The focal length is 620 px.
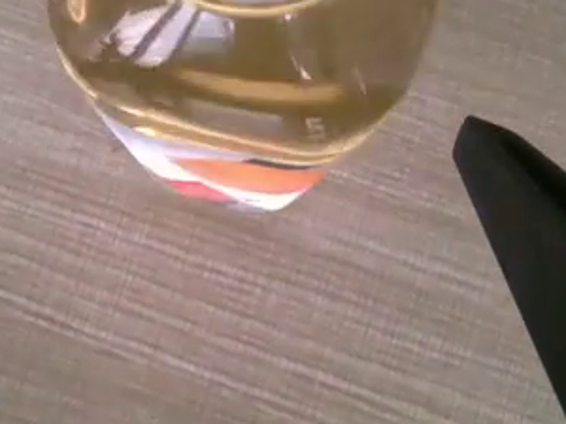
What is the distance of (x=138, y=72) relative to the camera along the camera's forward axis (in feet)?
0.281

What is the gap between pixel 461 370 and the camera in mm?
234

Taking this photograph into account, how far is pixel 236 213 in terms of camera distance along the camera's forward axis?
0.227 meters

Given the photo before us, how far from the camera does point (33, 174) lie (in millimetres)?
220

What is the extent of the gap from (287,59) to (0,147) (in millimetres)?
176

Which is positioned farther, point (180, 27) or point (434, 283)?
point (434, 283)

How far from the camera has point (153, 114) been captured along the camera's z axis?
3.64 inches

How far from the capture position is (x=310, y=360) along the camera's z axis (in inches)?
8.95

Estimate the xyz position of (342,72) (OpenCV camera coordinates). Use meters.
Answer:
(0.008, -0.019, 0.086)

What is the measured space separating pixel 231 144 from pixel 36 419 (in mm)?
163

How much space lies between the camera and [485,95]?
0.802 feet

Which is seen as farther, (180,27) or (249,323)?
(249,323)

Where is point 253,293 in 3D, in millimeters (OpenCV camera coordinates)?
(-11, 29, 227)

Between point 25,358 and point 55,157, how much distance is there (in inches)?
2.97

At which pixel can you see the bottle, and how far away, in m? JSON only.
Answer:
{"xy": [248, 8], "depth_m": 0.070}

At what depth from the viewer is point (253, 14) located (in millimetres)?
71

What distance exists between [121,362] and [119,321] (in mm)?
15
